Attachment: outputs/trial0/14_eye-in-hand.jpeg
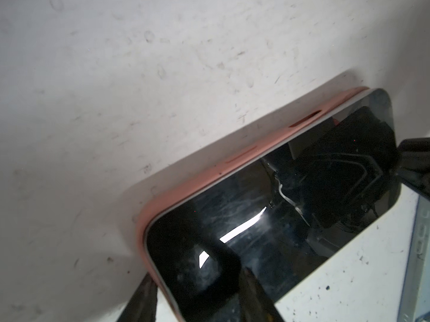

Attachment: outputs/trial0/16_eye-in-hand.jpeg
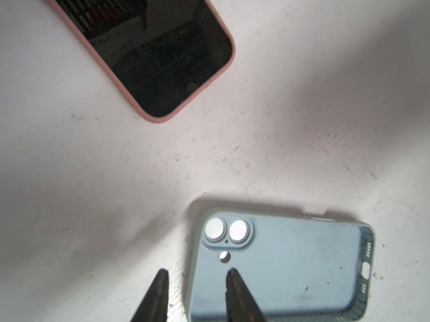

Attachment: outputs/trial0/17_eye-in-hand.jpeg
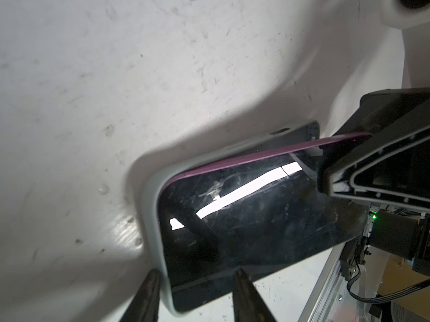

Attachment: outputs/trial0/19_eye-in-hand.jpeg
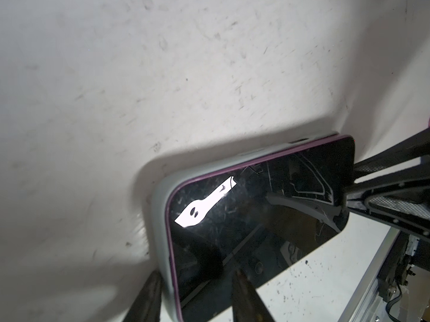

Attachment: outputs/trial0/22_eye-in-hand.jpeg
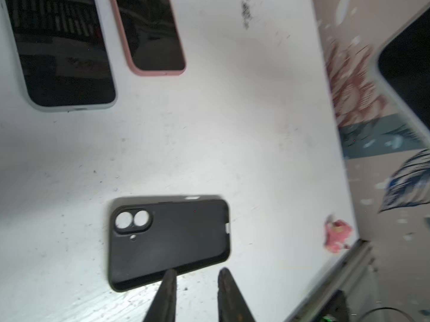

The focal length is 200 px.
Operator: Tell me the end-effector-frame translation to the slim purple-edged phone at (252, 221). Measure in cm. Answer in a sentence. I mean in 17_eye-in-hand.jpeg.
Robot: 3.3 centimetres to the right, 0.9 centimetres up and 2.7 centimetres forward to get there.
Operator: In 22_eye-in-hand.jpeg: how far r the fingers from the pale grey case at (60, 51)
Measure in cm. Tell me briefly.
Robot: Around 20.5 centimetres, I'd say.
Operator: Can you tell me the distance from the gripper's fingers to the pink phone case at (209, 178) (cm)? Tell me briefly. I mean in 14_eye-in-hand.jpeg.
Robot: My estimate: 4.7 centimetres.
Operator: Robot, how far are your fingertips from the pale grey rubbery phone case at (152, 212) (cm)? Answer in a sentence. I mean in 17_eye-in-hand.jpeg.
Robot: That's about 3.7 centimetres.
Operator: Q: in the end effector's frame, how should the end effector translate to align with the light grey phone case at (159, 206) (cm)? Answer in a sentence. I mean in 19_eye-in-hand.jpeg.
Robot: The offset is 1.4 centimetres to the left and 3.7 centimetres up.
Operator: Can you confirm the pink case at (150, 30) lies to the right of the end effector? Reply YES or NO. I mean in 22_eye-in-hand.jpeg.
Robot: NO
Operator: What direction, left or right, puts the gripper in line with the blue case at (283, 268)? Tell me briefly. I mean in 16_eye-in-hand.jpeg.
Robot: Hmm, right.
